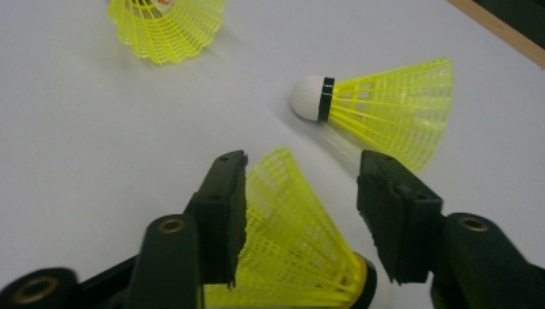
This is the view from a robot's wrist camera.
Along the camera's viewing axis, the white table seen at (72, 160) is 140mm out.
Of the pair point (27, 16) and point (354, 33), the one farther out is point (354, 33).
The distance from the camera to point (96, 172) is 140mm.
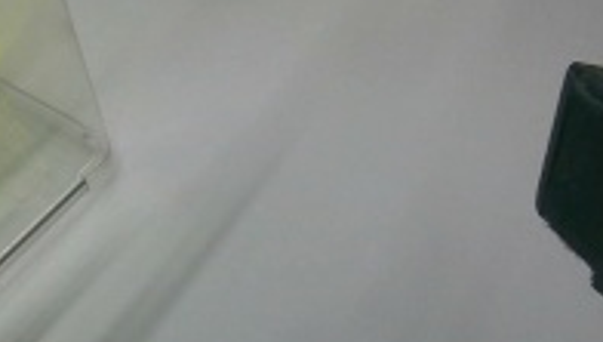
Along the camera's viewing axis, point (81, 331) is 151mm out.
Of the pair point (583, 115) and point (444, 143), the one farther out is point (444, 143).
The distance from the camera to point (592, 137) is 90mm.
